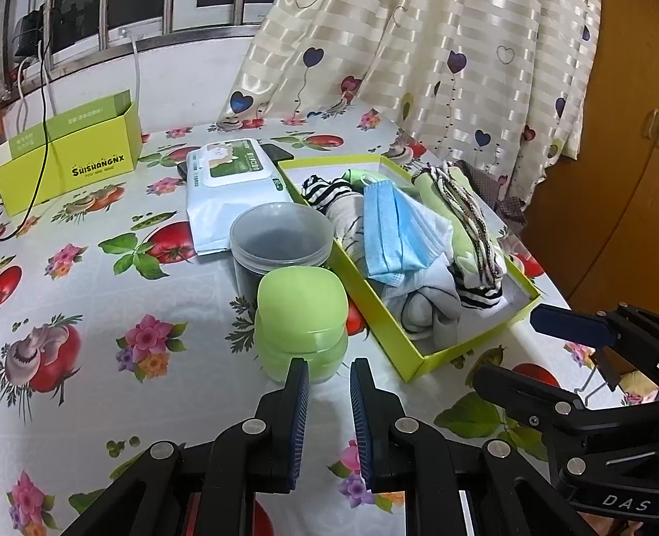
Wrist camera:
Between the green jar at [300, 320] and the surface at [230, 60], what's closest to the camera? green jar at [300, 320]
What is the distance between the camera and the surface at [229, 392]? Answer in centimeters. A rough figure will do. 17
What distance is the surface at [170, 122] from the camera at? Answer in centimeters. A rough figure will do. 52
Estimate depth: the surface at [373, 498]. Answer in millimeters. 131
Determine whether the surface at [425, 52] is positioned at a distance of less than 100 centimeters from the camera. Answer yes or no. Yes.
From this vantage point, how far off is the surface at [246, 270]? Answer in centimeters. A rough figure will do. 19
